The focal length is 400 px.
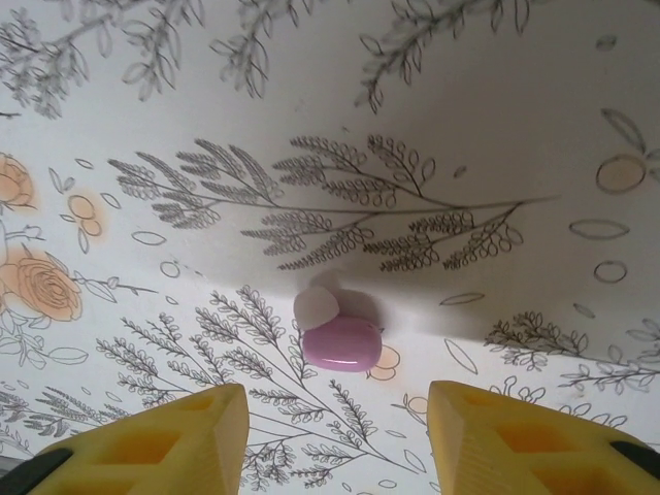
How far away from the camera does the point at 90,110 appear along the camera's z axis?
0.106m

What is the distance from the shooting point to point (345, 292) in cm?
11.1

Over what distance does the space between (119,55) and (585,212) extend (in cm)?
11.4

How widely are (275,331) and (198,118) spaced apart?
6.4cm

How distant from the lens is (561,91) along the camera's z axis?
7.8cm

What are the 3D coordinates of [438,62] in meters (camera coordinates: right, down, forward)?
(0.021, -0.037, 0.081)

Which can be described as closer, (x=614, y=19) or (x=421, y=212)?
(x=614, y=19)

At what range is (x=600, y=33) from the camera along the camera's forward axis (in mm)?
72

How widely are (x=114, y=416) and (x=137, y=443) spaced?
0.115 metres

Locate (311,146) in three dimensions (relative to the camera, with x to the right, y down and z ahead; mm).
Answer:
(-5, -24, 95)

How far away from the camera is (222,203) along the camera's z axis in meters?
0.108

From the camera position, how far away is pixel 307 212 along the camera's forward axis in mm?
103

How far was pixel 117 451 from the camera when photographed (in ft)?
0.217

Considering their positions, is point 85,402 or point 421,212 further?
point 85,402

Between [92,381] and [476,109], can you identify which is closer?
[476,109]

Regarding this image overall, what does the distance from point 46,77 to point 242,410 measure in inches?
3.90

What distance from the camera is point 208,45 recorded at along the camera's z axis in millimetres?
91
